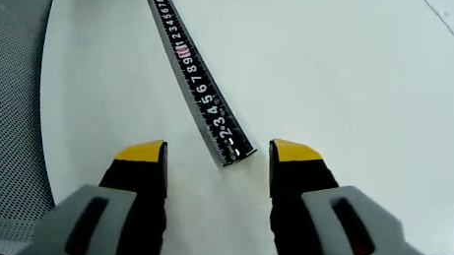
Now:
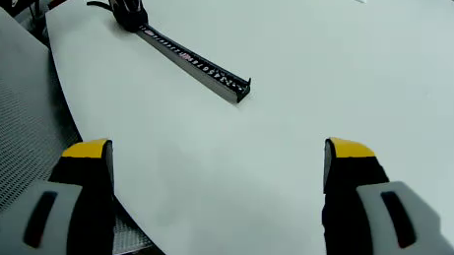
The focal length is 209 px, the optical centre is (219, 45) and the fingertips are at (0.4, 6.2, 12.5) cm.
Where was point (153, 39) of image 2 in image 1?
[155, 4]
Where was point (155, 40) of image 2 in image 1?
[156, 7]
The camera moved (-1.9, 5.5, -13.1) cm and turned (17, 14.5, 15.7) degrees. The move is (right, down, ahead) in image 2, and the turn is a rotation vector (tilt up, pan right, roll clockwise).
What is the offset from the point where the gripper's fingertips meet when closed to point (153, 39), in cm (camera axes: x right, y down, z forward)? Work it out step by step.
In image 1: (155, 4)
Lens distortion: small
Without the rotation = (155, 4) rotated by (-17, -14.5, -15.7) degrees = (90, 94)
Parallax in x = 90 - 153 = -63 px
Pixels from centre = 90 - 219 = -129 px
Depth = (focal length * move right - pixels from centre * move ahead) / parallax = (209 * (-1.9) - (-129) * (-13.1)) / (-63) = (-397.1 - 1689.9) / (-63) = -2087 / (-63) = 33.1 cm
Right of the camera ≈ -11.0 cm
Down from the camera ≈ -0.9 cm
From the fingertips = (right, down, depth) - fingertips = (-11.0, -0.9, 33.1) - (0.4, 6.2, 12.5) = (-11.4, -7.1, 20.6) cm
Between the fingers? no
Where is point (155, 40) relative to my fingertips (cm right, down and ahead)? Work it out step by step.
In image 1: (156, 7)
Lens distortion: small
Without the rotation = (156, 7) rotated by (-17, -14.5, -15.7) degrees = (92, 97)
Parallax in x = 92 - 155 = -63 px
Pixels from centre = 92 - 219 = -127 px
Depth = (focal length * move right - pixels from centre * move ahead) / parallax = (209 * (-1.9) - (-127) * (-13.1)) / (-63) = (-397.1 - 1663.7) / (-63) = -2060.8 / (-63) = 32.7 cm
Right of the camera ≈ -10.5 cm
Down from the camera ≈ -0.7 cm
From the fingertips = (right, down, depth) - fingertips = (-10.5, -0.7, 32.7) - (0.4, 6.2, 12.5) = (-10.9, -6.9, 20.2) cm
Between the fingers? no
